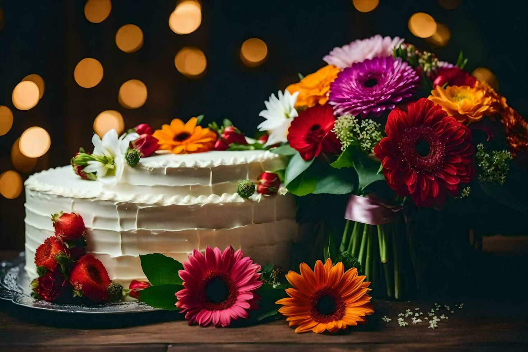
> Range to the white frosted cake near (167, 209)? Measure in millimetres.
885 mm
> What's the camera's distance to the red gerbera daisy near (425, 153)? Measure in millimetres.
852 mm
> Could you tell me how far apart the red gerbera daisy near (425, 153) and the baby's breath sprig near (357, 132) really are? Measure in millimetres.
88 mm
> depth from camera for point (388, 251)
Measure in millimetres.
910 mm
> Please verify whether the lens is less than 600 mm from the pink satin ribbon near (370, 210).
no
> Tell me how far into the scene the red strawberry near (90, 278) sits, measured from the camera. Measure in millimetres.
866 mm
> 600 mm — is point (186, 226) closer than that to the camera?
no
